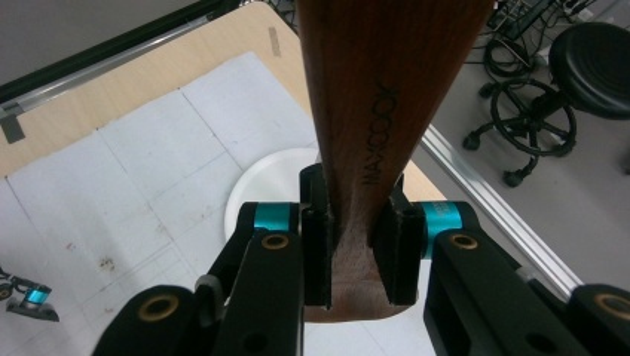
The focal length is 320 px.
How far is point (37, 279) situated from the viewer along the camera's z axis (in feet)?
1.261

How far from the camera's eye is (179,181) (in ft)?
1.452

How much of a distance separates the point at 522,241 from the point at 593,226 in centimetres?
31.6

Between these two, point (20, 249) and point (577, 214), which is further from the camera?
point (577, 214)

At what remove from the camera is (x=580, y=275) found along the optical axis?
3.765 ft

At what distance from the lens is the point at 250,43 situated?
0.547m

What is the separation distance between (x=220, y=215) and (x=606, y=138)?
1648mm

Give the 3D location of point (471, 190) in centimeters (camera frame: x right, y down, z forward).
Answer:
(57.8, 4.9, 118.5)

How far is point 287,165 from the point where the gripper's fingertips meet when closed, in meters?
0.349

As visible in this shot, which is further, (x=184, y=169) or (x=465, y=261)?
(x=184, y=169)

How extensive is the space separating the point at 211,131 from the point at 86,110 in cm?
19.3

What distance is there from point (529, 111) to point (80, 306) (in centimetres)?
137.3

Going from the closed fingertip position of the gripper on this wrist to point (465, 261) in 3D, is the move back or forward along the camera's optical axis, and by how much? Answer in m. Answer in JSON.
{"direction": "back", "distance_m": 0.052}

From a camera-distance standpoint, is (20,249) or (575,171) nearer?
(20,249)

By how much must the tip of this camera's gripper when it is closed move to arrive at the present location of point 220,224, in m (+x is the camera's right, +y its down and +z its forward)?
(-0.134, 0.056, 0.317)

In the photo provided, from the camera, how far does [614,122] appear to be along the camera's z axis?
1.380 m

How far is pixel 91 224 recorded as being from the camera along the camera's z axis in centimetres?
41.1

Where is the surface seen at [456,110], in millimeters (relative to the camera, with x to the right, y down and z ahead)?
(574, -271, 1300)

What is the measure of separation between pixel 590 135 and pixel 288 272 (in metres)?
1.744

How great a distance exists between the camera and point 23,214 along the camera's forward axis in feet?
1.333

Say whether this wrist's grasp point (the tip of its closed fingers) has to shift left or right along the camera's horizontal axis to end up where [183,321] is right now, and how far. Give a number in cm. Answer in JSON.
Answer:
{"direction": "left", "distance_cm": 2.9}

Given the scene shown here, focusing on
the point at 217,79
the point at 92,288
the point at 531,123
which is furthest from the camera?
the point at 531,123

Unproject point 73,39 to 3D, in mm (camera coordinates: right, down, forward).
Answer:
(-900, -517, 1195)

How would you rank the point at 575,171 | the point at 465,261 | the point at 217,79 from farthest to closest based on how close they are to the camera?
1. the point at 575,171
2. the point at 217,79
3. the point at 465,261

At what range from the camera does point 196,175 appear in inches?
17.64

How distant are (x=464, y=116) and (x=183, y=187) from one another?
1.186m

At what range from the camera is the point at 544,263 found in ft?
3.711
